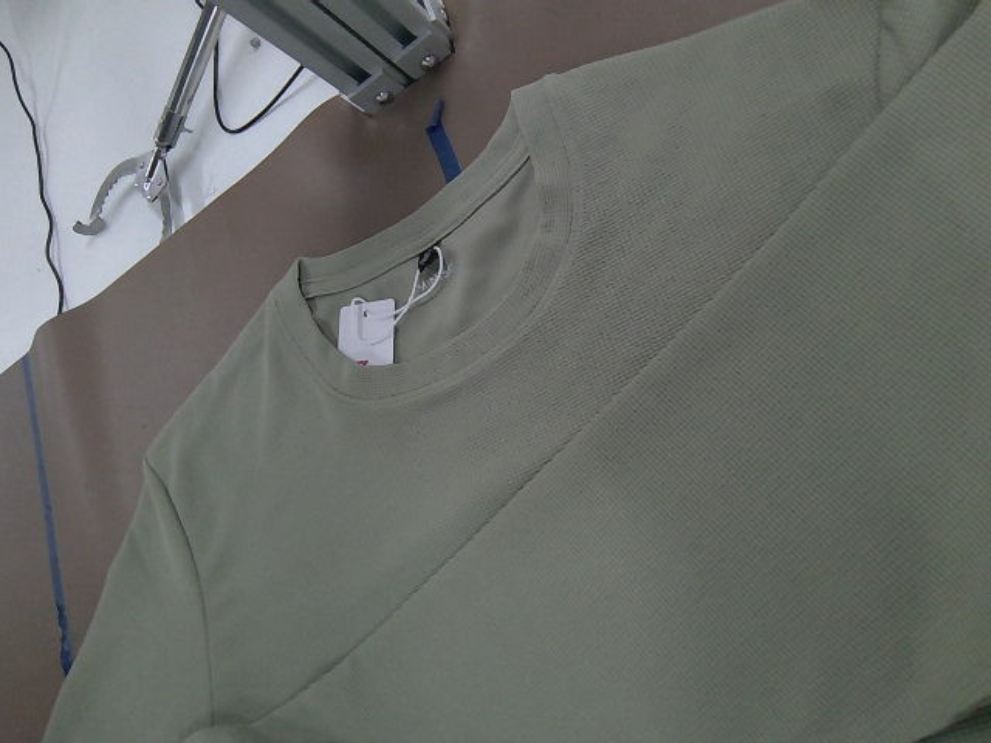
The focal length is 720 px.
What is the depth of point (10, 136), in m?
0.84
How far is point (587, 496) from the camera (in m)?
0.32
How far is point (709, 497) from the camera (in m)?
0.29
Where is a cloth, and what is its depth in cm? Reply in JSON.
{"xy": [655, 488], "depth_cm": 30.7}
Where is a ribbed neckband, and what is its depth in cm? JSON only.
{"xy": [528, 135], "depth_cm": 36.1}
